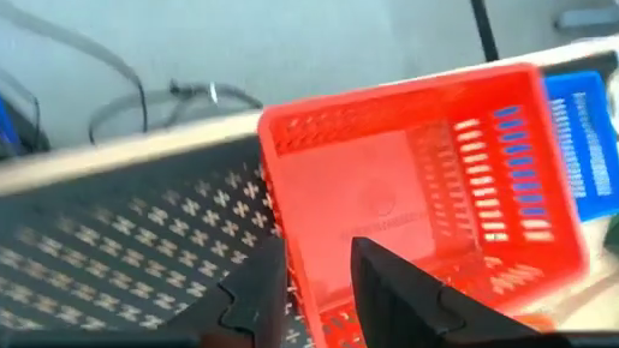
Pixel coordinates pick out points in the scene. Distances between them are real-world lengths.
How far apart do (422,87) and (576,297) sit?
0.44 meters

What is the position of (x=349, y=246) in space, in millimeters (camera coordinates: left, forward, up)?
(-22, 218, -41)

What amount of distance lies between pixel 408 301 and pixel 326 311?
0.15 meters

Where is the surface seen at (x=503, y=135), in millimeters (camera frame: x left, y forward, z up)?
(-108, 225, 22)

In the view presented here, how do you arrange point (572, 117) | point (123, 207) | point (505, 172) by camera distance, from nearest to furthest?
1. point (505, 172)
2. point (123, 207)
3. point (572, 117)

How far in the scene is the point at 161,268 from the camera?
0.973 ft

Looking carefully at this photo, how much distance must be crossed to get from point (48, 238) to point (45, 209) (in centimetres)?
2.1

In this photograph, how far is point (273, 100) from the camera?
49.03 inches

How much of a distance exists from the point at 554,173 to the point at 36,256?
334 mm

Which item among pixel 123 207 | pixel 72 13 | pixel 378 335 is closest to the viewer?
pixel 378 335

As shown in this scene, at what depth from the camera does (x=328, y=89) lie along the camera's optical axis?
1.32 meters

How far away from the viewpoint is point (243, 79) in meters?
1.22

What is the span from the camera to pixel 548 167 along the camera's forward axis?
208mm

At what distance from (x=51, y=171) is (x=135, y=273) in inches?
3.91

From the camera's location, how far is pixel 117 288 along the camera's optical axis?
287mm

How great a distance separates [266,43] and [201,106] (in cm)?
30.3

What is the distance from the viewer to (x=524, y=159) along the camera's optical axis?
0.710 feet

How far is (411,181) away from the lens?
23.8 cm

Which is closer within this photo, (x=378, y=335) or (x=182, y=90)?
(x=378, y=335)

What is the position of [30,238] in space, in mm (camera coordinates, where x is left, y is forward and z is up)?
(202, 266, -46)

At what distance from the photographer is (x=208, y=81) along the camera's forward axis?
46.38 inches

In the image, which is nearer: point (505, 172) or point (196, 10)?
point (505, 172)

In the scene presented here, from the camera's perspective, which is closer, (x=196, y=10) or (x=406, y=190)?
(x=406, y=190)
